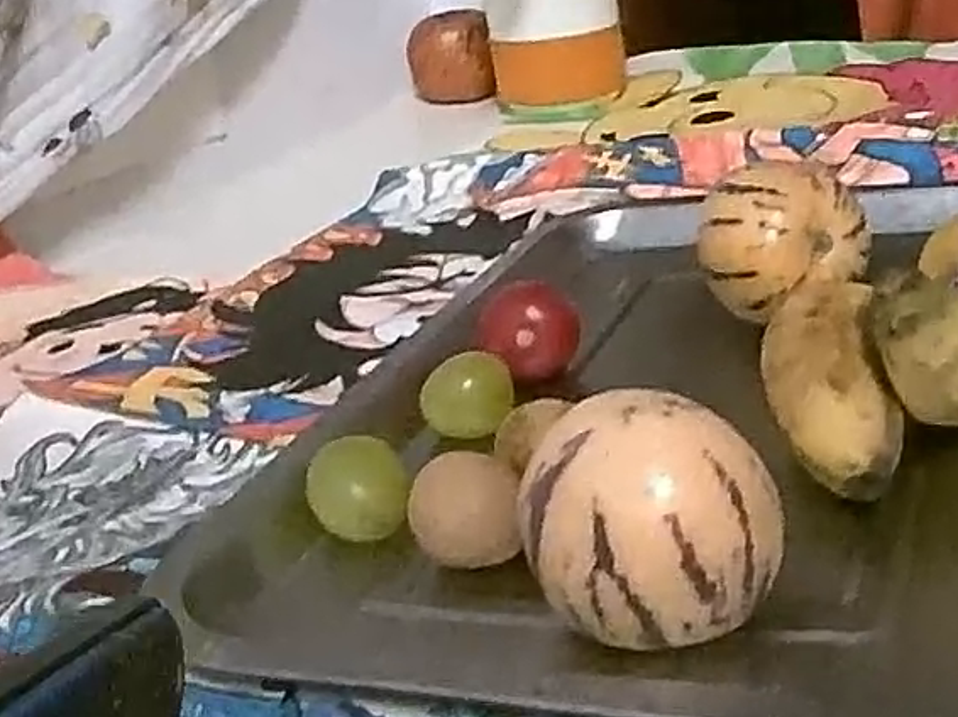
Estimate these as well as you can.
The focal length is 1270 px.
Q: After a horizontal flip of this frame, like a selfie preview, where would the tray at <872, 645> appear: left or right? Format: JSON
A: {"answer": "left"}
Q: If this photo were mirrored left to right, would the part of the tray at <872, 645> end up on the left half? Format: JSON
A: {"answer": "yes"}
